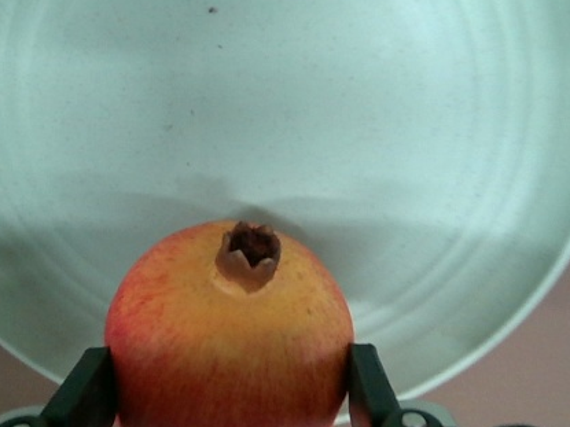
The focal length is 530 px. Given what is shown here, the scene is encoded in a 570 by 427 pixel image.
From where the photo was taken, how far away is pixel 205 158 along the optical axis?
0.586 feet

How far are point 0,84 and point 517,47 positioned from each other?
16.3cm

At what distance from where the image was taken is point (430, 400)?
227 mm

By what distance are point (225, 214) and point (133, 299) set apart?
0.053m

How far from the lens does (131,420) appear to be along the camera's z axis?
142 mm

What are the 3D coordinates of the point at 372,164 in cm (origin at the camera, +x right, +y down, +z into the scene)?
(2.9, -1.7, 18.0)

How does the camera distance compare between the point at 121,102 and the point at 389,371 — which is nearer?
the point at 121,102

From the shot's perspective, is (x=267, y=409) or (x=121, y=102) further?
(x=121, y=102)

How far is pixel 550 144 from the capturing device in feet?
0.546

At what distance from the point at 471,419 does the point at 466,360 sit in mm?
61

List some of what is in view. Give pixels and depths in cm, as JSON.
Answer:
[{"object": "fruit", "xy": [231, 354], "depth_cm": 13.3}]

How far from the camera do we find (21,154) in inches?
6.94

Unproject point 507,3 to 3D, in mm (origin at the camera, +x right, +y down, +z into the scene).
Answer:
(66, -62, 155)

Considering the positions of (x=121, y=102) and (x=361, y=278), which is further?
(x=361, y=278)

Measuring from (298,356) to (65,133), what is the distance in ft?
0.347

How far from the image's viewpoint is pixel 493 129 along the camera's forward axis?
0.171m

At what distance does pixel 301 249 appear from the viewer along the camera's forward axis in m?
0.163

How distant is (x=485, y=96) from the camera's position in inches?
6.62
